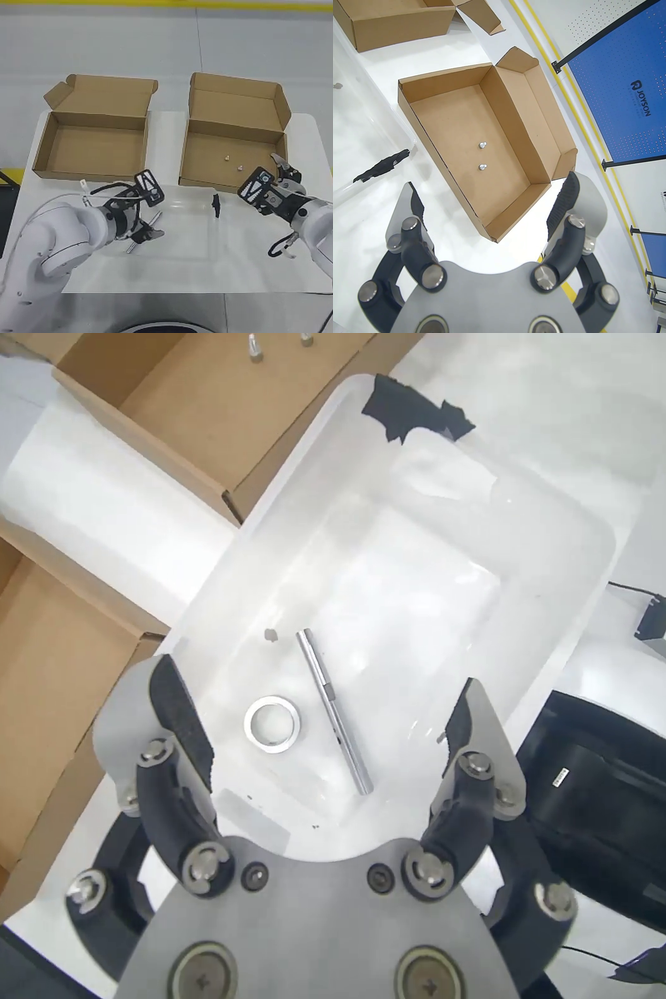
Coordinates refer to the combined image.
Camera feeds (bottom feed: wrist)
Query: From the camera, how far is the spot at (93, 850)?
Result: About 26.1cm from the camera.
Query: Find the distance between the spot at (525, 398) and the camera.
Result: About 28.7cm from the camera.
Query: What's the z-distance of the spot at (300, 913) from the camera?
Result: It's 5.4cm away.
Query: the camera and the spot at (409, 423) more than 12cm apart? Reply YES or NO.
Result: YES
